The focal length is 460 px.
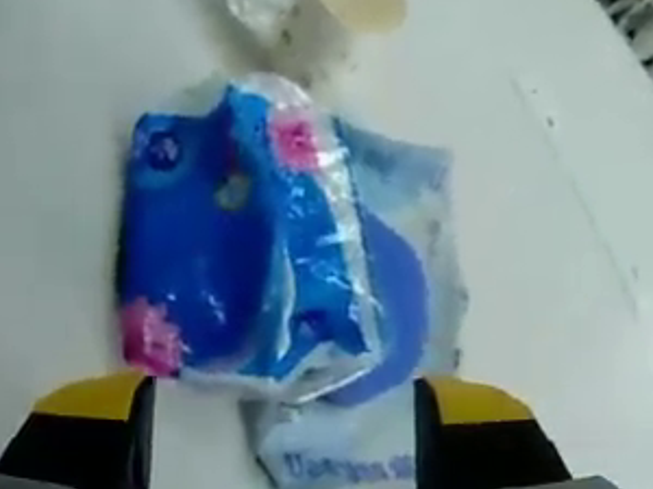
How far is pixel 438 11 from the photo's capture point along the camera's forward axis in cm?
41.0

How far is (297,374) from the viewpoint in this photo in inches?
6.43

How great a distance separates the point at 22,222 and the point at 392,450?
21.9 cm

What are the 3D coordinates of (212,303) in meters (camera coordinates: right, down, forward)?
(-0.047, 0.025, 0.187)

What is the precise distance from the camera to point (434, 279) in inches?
10.71

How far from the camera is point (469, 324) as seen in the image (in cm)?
29.2

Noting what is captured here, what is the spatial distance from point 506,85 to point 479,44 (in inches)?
2.04

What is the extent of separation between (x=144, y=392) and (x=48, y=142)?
167 millimetres

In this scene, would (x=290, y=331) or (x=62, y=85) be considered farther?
(x=62, y=85)

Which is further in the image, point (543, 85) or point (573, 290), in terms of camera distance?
point (543, 85)

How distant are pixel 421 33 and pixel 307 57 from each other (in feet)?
0.60

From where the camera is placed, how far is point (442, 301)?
269 mm

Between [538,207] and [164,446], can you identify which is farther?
[538,207]

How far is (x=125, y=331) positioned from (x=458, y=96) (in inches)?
12.58

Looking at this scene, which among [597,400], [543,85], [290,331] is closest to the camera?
[290,331]

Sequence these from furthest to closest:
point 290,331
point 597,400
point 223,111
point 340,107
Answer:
1. point 597,400
2. point 340,107
3. point 223,111
4. point 290,331

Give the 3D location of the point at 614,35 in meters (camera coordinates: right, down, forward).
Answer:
(0.599, -0.382, 0.728)

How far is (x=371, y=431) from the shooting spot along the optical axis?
22.8cm

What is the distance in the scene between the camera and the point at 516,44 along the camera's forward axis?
46.8cm

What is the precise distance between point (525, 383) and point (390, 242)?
0.15 meters

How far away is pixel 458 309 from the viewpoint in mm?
270

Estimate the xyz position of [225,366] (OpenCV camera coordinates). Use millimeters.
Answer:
(-37, 47, 169)

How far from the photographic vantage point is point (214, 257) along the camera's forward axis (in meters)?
0.19
